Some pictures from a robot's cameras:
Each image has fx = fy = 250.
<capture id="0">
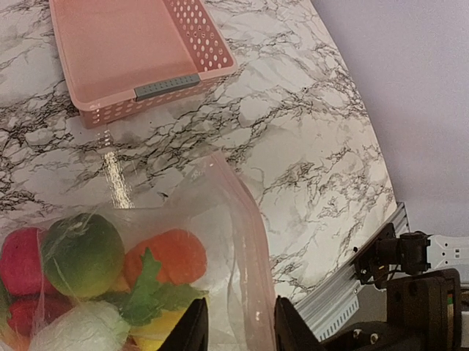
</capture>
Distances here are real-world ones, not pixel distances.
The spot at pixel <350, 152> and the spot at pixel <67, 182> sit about 0.542 meters from each other.
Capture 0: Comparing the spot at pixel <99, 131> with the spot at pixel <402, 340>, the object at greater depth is the spot at pixel <99, 131>.
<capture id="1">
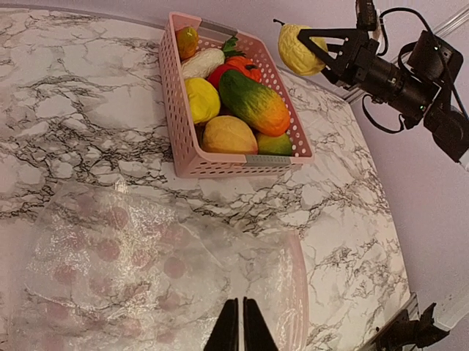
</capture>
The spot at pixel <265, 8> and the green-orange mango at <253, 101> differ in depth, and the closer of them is the green-orange mango at <253, 101>.
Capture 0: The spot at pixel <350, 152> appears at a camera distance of 0.526 meters.
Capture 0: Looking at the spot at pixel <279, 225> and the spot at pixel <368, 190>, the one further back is the spot at pixel <368, 190>.
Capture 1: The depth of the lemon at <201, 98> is 0.315 meters.
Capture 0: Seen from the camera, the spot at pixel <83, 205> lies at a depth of 0.256 meters.
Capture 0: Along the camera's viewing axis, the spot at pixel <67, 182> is 0.251 meters out.
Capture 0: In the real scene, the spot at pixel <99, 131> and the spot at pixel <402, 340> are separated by 0.351 meters, point to point.
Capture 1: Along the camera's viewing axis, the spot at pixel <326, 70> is 0.331 meters out.
